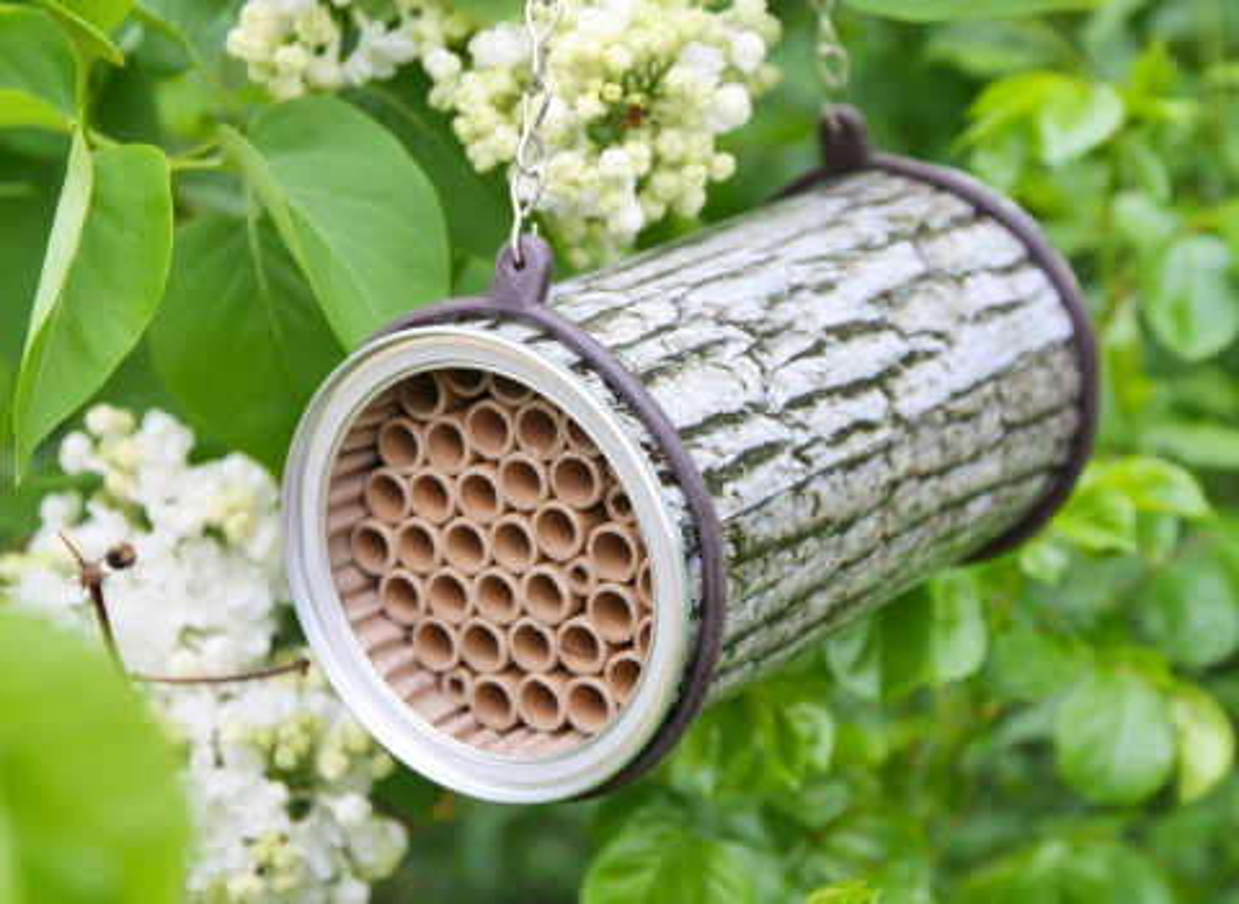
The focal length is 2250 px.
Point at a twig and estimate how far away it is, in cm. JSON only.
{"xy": [104, 623], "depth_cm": 49.3}
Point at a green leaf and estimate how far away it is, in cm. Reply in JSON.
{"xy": [94, 282], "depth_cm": 46.9}
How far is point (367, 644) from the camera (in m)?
0.51
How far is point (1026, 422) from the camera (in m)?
0.56
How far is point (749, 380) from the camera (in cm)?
47.5
